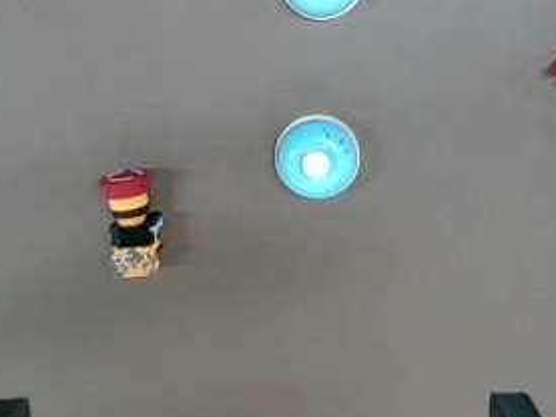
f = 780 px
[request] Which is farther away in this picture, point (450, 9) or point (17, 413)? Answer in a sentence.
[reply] That's point (450, 9).
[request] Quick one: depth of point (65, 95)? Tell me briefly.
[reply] Roughly 59.6 cm from the viewpoint.
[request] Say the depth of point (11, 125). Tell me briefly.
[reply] Around 60.4 cm.
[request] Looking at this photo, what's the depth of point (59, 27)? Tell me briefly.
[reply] About 58.4 cm from the camera.
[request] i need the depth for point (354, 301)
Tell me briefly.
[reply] About 62.0 cm from the camera.
